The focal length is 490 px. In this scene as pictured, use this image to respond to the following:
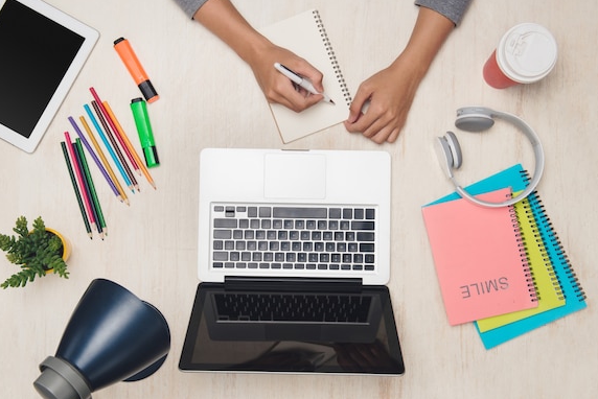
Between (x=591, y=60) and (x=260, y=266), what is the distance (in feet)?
2.25

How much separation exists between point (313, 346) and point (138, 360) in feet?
0.89

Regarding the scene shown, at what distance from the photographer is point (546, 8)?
88 cm

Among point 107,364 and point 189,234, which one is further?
point 189,234

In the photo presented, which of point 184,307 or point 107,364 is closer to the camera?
point 107,364

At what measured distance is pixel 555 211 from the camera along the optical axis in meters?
0.85

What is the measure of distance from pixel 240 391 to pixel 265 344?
0.13 metres

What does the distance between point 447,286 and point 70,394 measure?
0.59 meters

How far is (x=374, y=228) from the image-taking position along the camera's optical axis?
32.3 inches

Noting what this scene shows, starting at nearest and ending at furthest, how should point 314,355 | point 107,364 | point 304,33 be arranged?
point 107,364 < point 314,355 < point 304,33

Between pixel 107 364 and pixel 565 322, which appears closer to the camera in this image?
pixel 107 364

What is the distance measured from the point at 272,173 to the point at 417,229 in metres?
0.27

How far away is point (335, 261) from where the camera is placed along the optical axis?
0.81 meters

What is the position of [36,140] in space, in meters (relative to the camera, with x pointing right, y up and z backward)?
(-0.46, 0.10, -0.84)

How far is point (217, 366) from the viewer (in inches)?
28.4

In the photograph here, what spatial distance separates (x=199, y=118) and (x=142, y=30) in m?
0.19

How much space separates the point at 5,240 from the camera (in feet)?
2.37

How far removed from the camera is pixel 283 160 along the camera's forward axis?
824 millimetres

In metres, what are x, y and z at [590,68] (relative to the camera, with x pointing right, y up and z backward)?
(0.52, 0.23, -0.87)

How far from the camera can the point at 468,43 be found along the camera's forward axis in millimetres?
875

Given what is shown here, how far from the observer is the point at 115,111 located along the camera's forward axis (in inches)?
33.8

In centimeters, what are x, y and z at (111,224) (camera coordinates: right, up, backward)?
(-33, -4, -84)

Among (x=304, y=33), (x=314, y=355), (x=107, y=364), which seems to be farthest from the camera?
(x=304, y=33)
